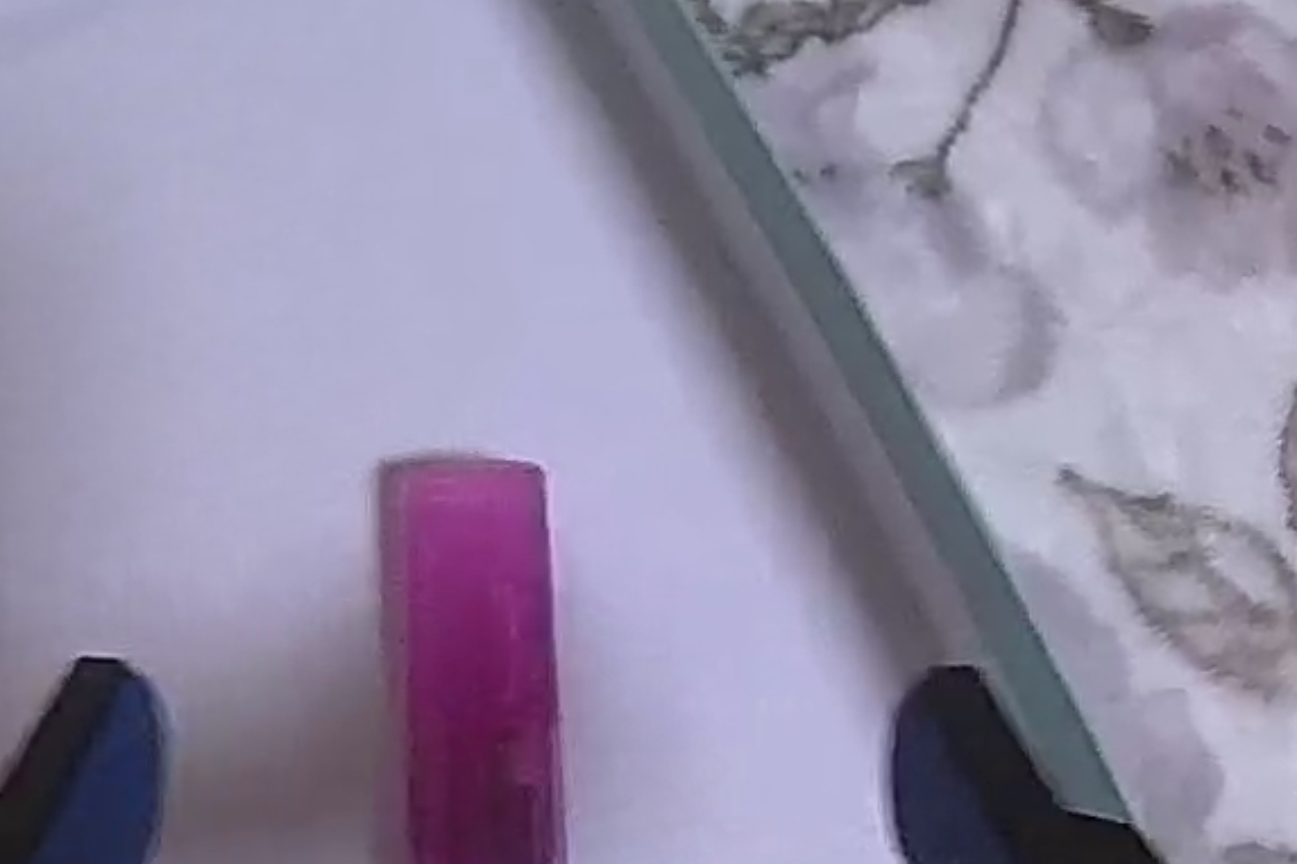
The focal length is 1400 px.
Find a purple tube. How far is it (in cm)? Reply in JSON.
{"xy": [468, 522], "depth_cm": 18.3}
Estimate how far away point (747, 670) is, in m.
0.182
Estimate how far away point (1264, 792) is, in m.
0.172
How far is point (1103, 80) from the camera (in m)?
0.231
